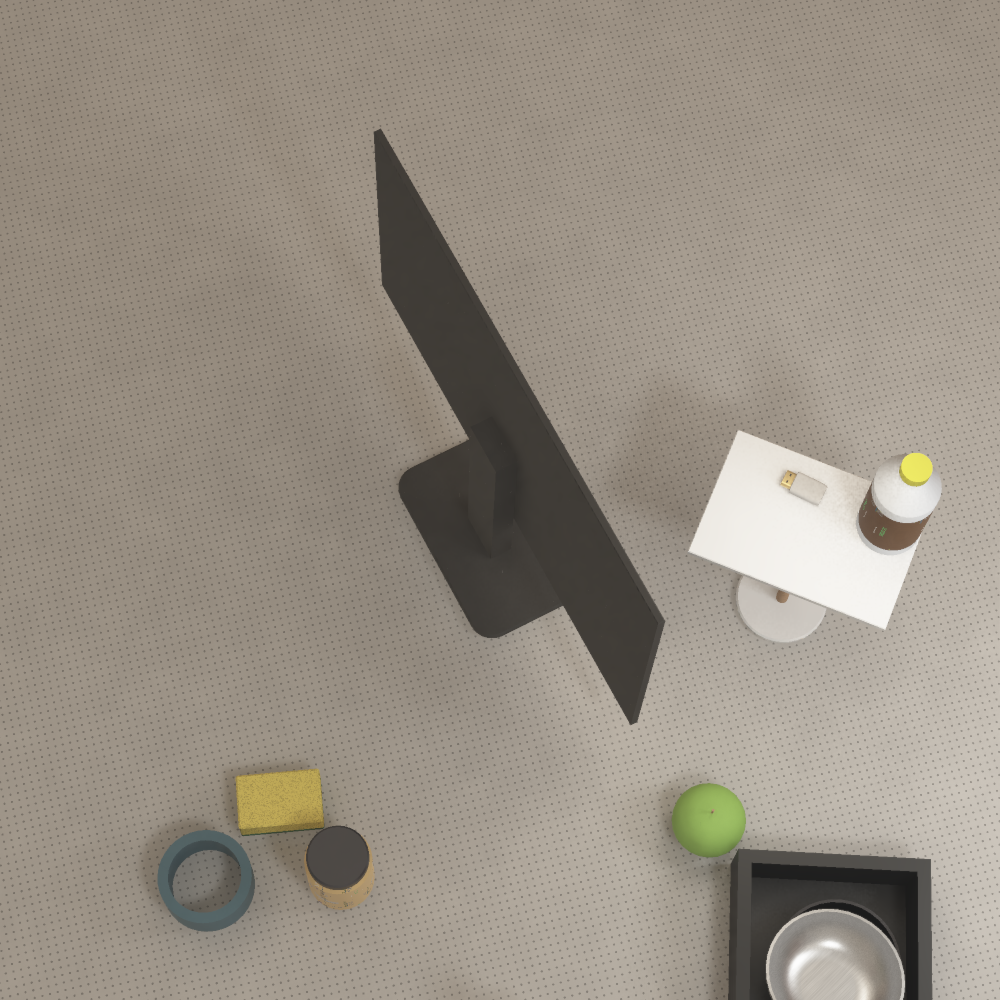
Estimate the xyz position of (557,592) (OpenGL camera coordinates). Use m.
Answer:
(0.061, -0.098, -2.637)

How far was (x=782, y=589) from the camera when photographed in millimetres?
2514

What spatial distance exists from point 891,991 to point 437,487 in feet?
2.414

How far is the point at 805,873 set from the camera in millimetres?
2616

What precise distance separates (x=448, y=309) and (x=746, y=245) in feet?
1.795

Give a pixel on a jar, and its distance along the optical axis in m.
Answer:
(339, 867), 2.534 m

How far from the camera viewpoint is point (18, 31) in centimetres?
298.6

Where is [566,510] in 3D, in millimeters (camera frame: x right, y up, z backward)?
(64, -10, -2408)

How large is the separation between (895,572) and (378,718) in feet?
1.919

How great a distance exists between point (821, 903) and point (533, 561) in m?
0.487

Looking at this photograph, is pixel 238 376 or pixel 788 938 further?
pixel 238 376

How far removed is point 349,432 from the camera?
281.7 centimetres

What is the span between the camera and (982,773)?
2.695 metres

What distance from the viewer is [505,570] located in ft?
9.033

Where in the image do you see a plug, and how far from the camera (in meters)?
[804,487], 2.538 meters

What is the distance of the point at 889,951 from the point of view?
8.452ft

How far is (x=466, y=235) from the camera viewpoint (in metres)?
2.905

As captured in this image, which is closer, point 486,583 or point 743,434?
point 743,434
